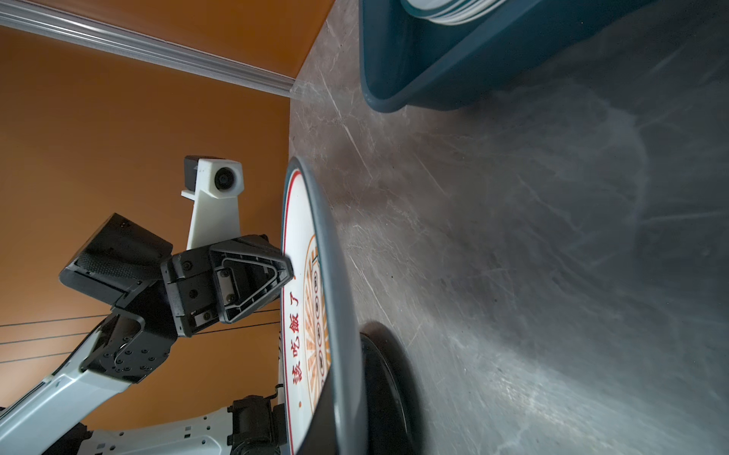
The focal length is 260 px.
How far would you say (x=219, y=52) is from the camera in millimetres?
688

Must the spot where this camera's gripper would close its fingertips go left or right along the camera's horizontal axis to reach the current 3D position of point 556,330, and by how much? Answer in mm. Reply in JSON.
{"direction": "right", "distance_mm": 112}

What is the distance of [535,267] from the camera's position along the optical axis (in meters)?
0.152

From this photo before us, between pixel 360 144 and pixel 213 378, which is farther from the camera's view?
pixel 213 378

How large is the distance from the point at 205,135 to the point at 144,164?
0.529 feet

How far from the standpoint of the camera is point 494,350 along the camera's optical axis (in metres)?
0.173

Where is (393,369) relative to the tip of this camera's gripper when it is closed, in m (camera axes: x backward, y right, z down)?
(-0.176, 0.041, 0.097)

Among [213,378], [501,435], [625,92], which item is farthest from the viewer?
[213,378]

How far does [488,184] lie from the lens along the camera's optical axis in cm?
18.1

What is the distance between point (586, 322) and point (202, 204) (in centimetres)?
27.9

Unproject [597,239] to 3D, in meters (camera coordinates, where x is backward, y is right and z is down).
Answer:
(-0.127, 0.120, 0.009)

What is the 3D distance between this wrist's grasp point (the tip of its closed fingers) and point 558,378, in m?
0.125

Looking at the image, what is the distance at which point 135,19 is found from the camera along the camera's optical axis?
23.05 inches

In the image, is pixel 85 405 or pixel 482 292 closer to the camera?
pixel 482 292

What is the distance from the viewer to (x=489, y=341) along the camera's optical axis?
17.6 cm

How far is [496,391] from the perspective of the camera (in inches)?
6.77

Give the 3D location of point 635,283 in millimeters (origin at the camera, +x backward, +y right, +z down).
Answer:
(-115, 126, 27)

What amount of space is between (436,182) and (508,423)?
0.551ft

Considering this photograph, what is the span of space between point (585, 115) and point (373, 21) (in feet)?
0.531

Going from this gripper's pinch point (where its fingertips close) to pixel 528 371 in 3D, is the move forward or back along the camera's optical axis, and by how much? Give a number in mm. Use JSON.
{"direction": "forward", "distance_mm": 60}

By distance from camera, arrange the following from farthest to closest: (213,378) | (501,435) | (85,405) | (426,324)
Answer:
(213,378) → (85,405) → (426,324) → (501,435)

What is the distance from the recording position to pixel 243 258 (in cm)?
21.4

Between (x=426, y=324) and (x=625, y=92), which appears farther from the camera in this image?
(x=426, y=324)

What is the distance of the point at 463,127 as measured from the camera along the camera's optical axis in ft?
0.664

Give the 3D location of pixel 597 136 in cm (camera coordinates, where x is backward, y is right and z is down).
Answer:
(-12.9, 12.2, -4.0)

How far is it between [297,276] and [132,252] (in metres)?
0.182

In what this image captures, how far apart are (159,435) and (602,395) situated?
0.554 m
